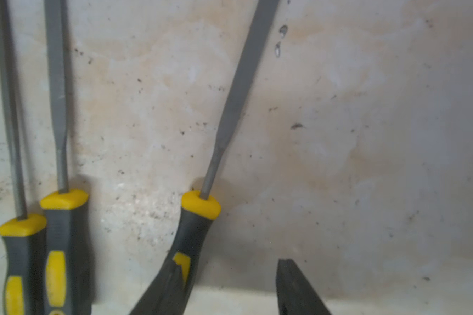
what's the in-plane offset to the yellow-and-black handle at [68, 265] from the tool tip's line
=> 0.069 meters to the left, 0.006 meters down
